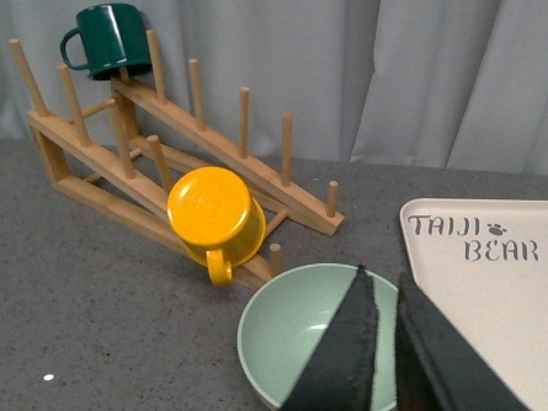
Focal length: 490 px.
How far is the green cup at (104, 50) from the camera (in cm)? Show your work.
True span ≈ 7.9 cm
Edge pixels: (97, 4), (109, 79)
Span in pixels = √((109 − 97)² + (79 − 4)²) = 76 px
Depth = focal length × true span / span in pixels = 490 × 7.9 / 76 = 50.9 cm
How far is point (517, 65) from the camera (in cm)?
54.9
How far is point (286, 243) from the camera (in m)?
0.510
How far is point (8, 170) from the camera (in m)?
0.586
